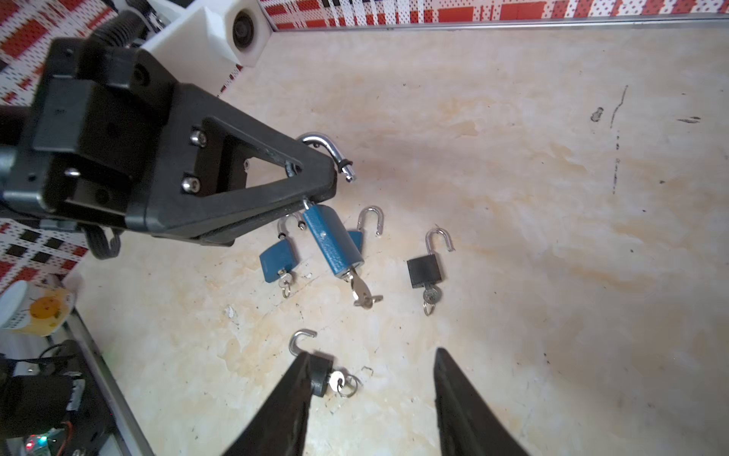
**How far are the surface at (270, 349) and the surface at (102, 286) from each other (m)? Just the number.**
0.386

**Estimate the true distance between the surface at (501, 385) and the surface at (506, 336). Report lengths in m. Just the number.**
0.038

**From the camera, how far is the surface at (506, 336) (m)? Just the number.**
0.233

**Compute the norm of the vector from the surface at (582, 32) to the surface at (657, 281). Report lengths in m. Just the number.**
0.331

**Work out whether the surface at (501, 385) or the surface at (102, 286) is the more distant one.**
surface at (102, 286)

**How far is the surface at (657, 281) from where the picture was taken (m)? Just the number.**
0.216

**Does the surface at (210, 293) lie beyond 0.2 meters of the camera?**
yes

